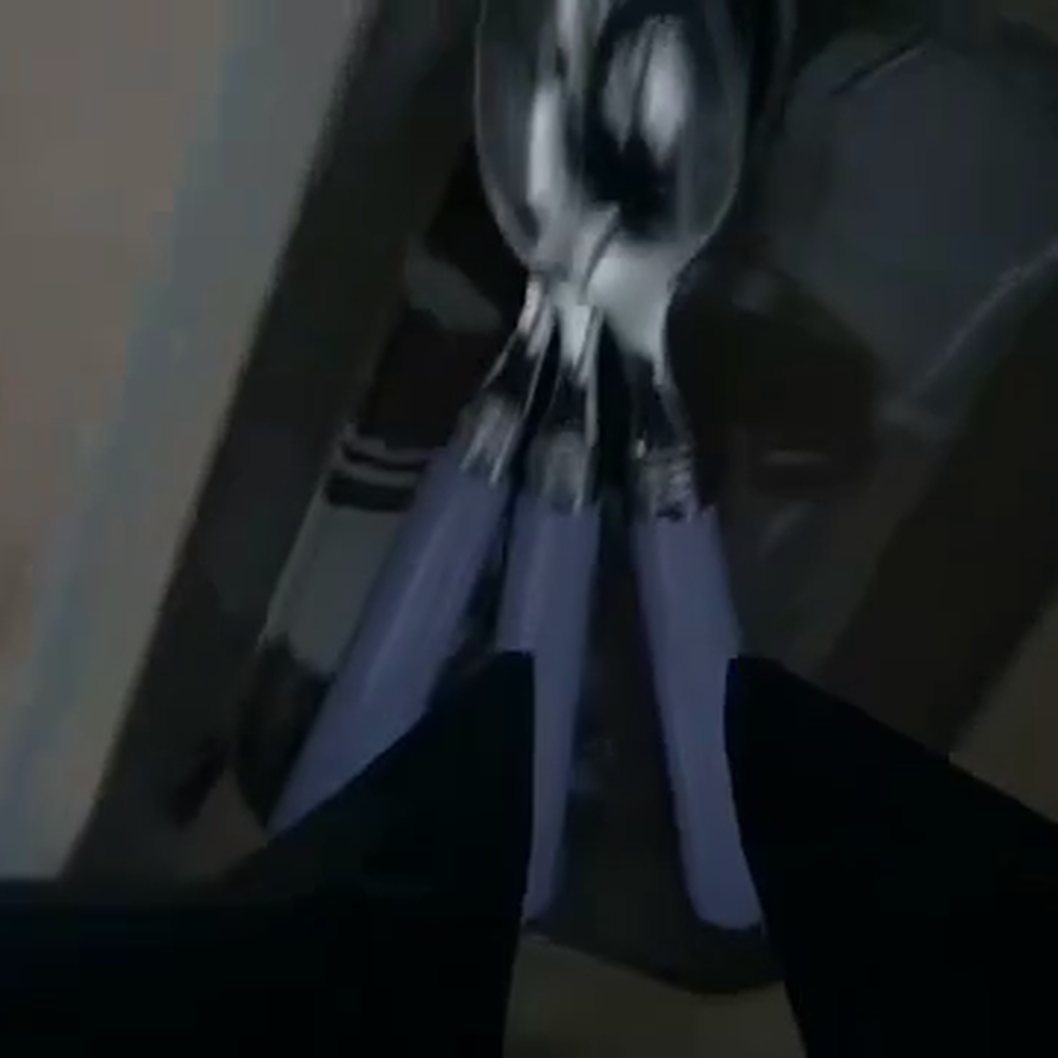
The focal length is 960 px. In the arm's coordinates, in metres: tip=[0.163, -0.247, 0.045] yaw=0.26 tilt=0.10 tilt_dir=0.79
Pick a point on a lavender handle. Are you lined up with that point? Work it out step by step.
Lavender handle: pixel (677, 542)
Going straight down, the gripper lands at: (584, 544)
Offset right in the image ≈ 0.010 m
Offset up in the image ≈ 0.008 m
Image right, in the arm's axes = (cos(yaw), sin(yaw)) = (cos(0.26), sin(0.26)) = (0.966, 0.257)
Image up, in the arm's axes = (-sin(yaw), cos(yaw)) = (-0.257, 0.966)
Move = offset right × image right + offset up × image up = 0.010 × (0.966, 0.257) + 0.008 × (-0.257, 0.966) = (0.008, 0.010) m
Target = tip + move = (0.163, -0.247) + (0.008, 0.010) = (0.171, -0.237) m
Distance to move = √(0.008² + 0.010²) = 0.013 m
Lined up (within 0.02 m)? 0.013 < 0.02, so yes
